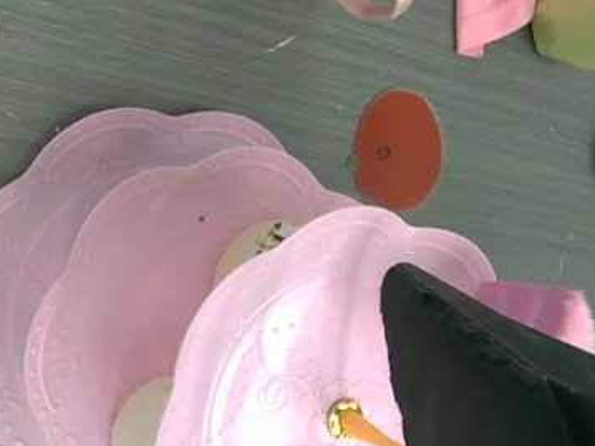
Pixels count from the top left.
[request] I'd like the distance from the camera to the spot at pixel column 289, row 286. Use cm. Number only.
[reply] 24.3
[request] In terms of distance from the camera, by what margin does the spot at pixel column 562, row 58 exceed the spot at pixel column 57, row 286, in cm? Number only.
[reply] 27.9
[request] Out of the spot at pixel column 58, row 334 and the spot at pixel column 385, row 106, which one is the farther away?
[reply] spot at pixel column 385, row 106
